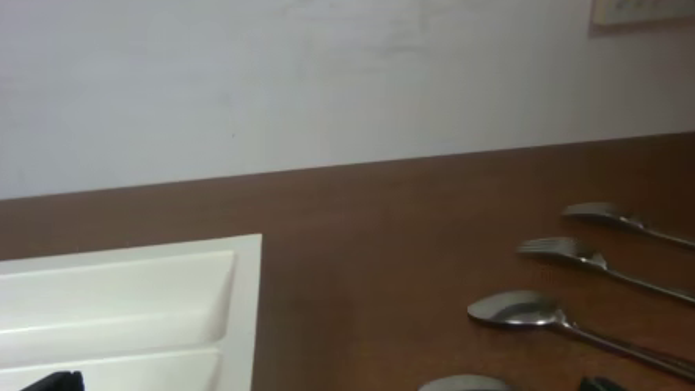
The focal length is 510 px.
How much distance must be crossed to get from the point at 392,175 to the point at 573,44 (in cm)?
25.9

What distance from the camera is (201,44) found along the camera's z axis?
55.2 cm

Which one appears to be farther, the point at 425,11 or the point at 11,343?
the point at 425,11

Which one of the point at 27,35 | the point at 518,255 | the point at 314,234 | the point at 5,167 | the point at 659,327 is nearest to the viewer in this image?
the point at 659,327

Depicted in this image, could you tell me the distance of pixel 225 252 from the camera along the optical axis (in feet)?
1.21

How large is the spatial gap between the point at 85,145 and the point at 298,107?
0.25 meters

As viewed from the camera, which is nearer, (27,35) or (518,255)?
(518,255)

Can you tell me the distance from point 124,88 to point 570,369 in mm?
511

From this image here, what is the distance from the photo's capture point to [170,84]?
564 millimetres

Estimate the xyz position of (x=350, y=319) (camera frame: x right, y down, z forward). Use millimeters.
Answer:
(2, 92, 374)

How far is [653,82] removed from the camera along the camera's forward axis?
2.098ft

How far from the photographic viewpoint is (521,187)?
1.809ft

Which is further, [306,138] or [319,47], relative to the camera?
[306,138]

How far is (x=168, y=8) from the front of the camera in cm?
53.4

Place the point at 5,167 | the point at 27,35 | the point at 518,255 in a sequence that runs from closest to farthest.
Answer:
1. the point at 518,255
2. the point at 27,35
3. the point at 5,167

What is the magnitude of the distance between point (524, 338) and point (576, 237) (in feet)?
0.49

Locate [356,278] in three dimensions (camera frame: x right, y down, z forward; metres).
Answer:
(0.007, 0.069, 0.420)

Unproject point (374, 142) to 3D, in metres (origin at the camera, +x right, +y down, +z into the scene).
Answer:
(0.031, -0.064, 0.621)

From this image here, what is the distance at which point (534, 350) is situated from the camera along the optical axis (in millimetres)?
339

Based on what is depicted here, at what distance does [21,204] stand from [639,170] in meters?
0.71

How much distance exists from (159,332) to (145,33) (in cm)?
33.4

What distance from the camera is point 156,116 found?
578mm

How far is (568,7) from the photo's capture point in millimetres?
589
